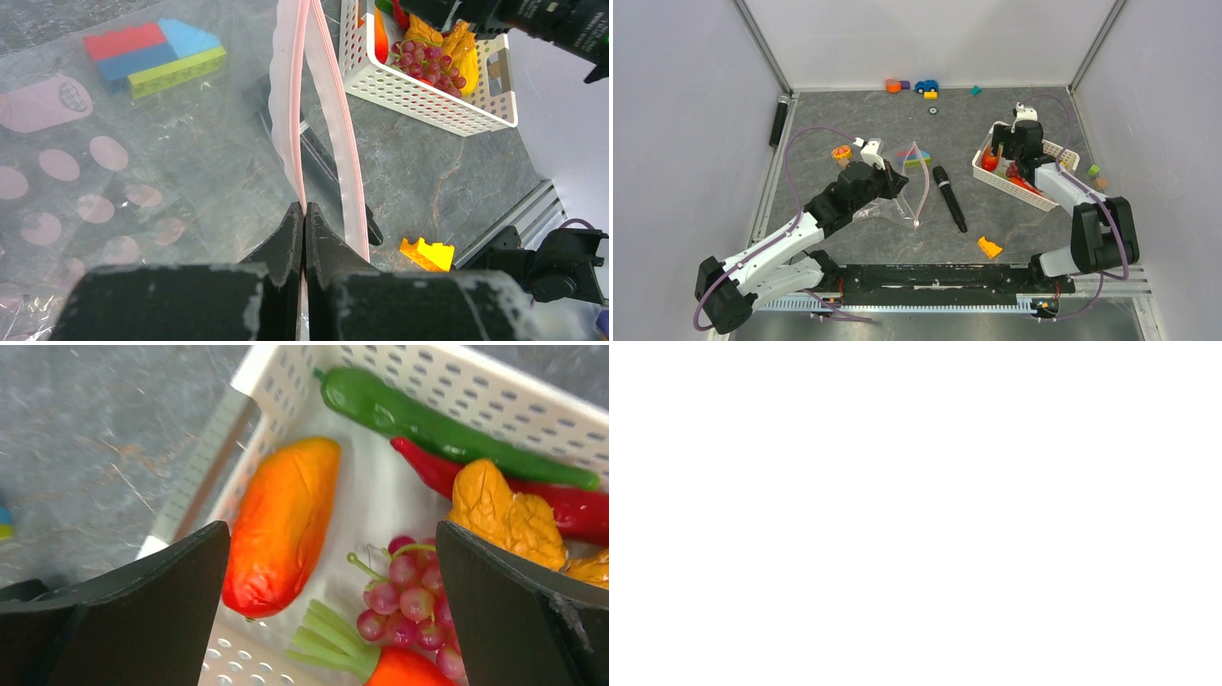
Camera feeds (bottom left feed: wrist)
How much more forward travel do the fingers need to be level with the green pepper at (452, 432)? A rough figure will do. Around 8 centimeters
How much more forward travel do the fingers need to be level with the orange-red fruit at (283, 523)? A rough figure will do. Around 3 centimeters
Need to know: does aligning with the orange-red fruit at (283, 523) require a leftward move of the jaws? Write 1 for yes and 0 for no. 1
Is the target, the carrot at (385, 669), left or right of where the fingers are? Right
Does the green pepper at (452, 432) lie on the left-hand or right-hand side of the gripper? Right
